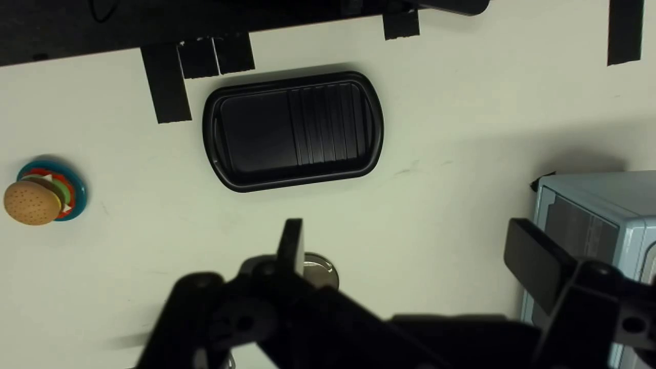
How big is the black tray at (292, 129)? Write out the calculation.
Physical span ≈ 25.7 cm
Edges: (204, 143), (382, 120)
Apparent span = √((382 − 204)² + (143 − 120)²) = 179 px
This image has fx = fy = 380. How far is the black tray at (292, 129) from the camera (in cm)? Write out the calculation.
Depth = focal length × physical span / apparent span = 380 × 25.7 / 179 = 54.6 cm
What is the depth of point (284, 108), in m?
0.540
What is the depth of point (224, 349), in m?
0.114
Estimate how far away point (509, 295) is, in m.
0.677
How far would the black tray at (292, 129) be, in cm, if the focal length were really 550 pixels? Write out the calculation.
Depth = focal length × physical span / apparent span = 550 × 25.7 / 179 = 79.0 cm
